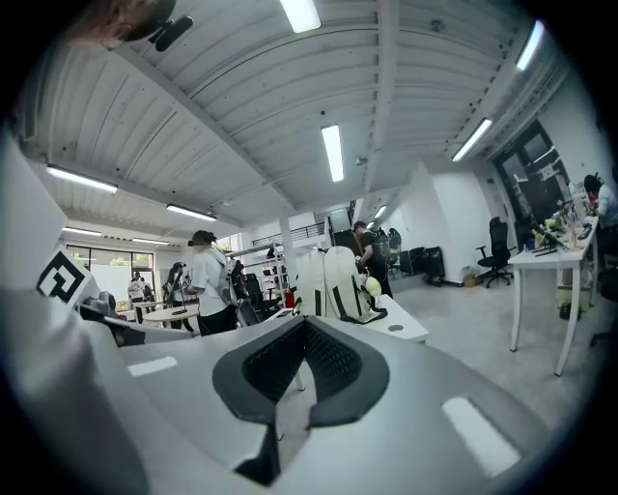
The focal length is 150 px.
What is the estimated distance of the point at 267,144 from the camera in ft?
6.067

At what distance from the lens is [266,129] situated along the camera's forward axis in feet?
5.169

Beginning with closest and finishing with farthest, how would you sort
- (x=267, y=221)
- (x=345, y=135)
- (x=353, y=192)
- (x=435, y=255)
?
1. (x=345, y=135)
2. (x=435, y=255)
3. (x=353, y=192)
4. (x=267, y=221)

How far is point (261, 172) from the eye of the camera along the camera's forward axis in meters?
2.270

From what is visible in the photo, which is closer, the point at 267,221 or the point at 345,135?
the point at 345,135

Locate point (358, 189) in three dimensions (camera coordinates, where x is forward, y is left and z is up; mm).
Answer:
(3655, -1405, 1530)

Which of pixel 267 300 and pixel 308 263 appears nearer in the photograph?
pixel 308 263

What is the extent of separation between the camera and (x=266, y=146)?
1.876m

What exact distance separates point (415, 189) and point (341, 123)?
8.668 ft

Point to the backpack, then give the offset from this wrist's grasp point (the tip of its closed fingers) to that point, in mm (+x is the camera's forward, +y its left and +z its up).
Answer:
(333, 281), offset (544, -131, -113)

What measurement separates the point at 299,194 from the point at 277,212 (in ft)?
2.972

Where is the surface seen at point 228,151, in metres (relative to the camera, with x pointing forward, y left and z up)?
(1.618, 1.055, 1.272)

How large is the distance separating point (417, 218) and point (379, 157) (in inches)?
81.32

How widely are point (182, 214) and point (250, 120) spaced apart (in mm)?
2806

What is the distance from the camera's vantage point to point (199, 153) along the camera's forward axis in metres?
1.601

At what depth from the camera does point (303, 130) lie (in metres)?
1.706

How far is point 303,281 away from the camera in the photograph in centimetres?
71.2

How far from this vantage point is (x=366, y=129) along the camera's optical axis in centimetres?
178.2
